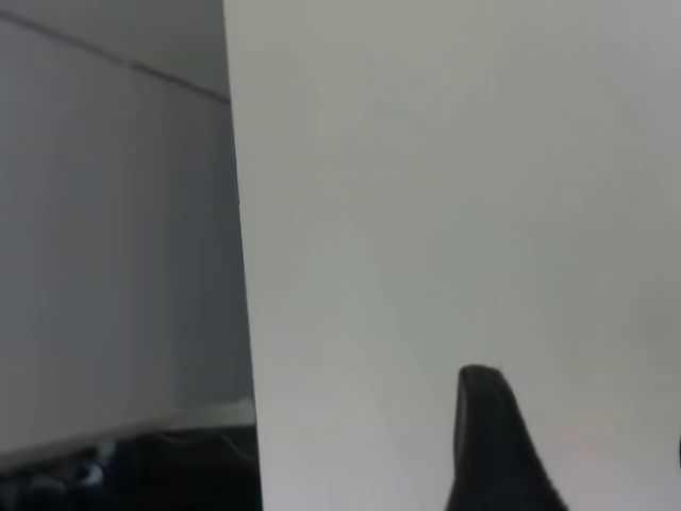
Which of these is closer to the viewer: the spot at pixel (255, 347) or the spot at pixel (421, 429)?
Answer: Weighing the spot at pixel (255, 347) against the spot at pixel (421, 429) for camera distance, the nearer is the spot at pixel (421, 429).
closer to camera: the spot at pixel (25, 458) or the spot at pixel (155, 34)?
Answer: The nearer to the camera, of the spot at pixel (25, 458) and the spot at pixel (155, 34), is the spot at pixel (25, 458).
